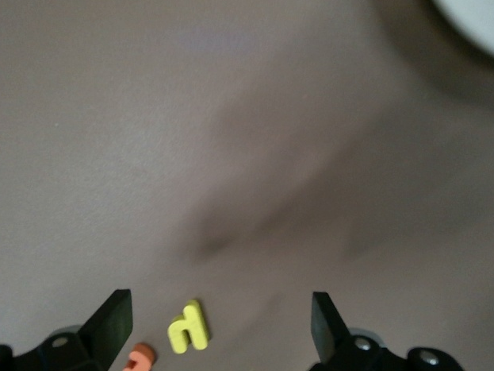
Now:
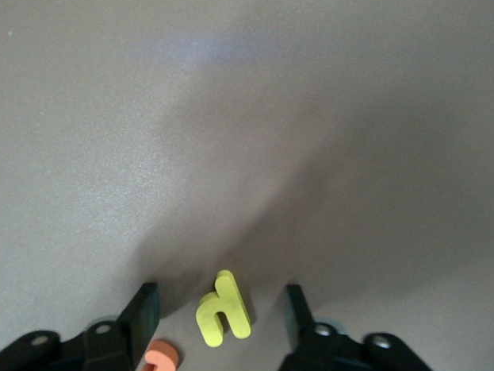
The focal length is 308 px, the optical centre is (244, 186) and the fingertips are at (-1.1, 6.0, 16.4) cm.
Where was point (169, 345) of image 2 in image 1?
[147, 348]
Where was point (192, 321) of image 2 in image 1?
[166, 332]
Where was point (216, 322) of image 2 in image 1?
[183, 336]
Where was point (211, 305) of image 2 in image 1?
[180, 324]
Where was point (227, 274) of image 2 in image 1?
[193, 303]
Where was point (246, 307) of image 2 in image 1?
[206, 328]
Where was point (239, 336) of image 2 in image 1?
[198, 348]
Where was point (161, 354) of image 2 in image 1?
[141, 354]
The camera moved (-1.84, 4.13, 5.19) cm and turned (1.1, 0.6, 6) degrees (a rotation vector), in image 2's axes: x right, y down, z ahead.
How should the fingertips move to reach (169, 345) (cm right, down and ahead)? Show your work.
Match in image 1: (147, 348)
Lens distortion: small
Corrected for the turn = (147, 348) rotated by (-1.1, -0.6, -6) degrees = (160, 366)
Shift in y = 366 - 345 = 21 px
Pixels from centre = 366 - 186 = 180 px
Depth = (focal length * move down - pixels from centre * move ahead) / shift = (308 * 4.13 - 180 * 5.19) / 21 = (1272.04 - 934.2) / 21 = 337.84 / 21 = 16.1 cm
Right of the camera: about -4.0 cm
Down from the camera: about 8.5 cm
Offset = (right, down, depth) - fingertips = (-4.0, 8.5, 16.1) - (-1.1, 6.0, 16.4) = (-2.9, 2.5, -0.3) cm
Between the fingers? no
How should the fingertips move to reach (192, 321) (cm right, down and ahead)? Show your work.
Match in image 1: (166, 332)
Lens distortion: small, but the point shifts too little to triangulate reliably
Estimated depth: about 15.3 cm
Right of the camera = (x - centre x) * depth / focal length = (192 - 244) * 15.3 / 308 = -2.6 cm
Down from the camera = (y - centre y) * depth / focal length = (321 - 186) * 15.3 / 308 = 6.7 cm
Offset = (right, down, depth) - fingertips = (-2.6, 6.7, 15.3) - (-1.1, 6.0, 16.4) = (-1.5, 0.7, -1.1) cm
Between the fingers? yes
